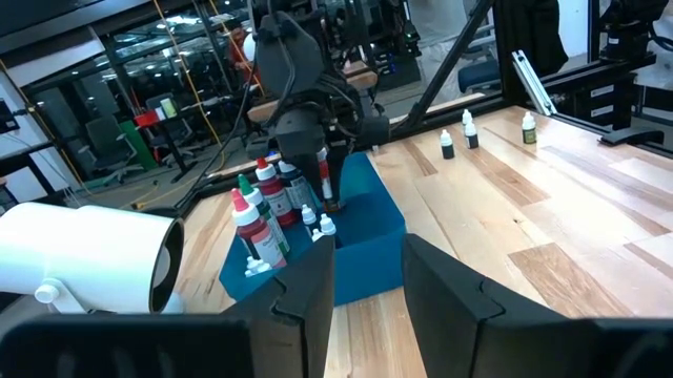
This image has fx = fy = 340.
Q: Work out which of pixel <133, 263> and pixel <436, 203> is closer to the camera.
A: pixel <133, 263>
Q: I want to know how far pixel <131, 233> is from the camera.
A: about 13.4 in
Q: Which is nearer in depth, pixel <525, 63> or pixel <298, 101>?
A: pixel <298, 101>
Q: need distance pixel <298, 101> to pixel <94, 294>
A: about 10.9 in
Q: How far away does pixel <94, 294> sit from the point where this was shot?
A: about 12.8 in
